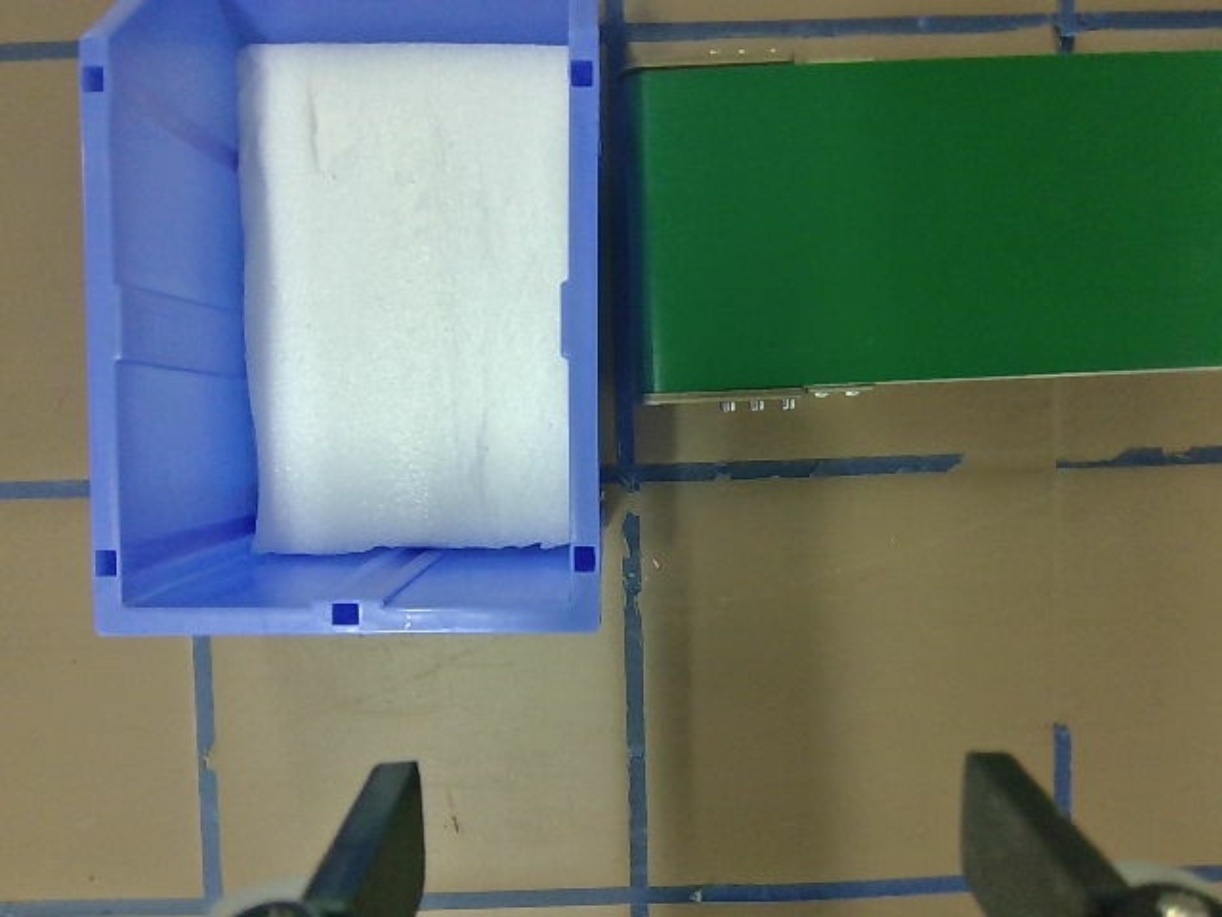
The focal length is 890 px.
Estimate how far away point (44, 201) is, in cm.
48.0
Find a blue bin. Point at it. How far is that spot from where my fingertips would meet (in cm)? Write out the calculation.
Where the fingertips would meet: at (684, 779), depth ~ 16.0 cm
Blue bin: at (172, 430), depth ~ 39.1 cm
Forward = object depth - fingertip depth = 39.1 - 16.0 = 23.1 cm
Right of the fingertips ~ -20.8 cm
Down from the fingertips ~ -7.1 cm
Straight-line distance = sqrt(forward**2 + right**2 + down**2) = sqrt(23.1**2 + (-20.8)**2 + (-7.1)**2) = 31.9 cm
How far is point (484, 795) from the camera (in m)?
0.50
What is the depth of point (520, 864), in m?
0.50
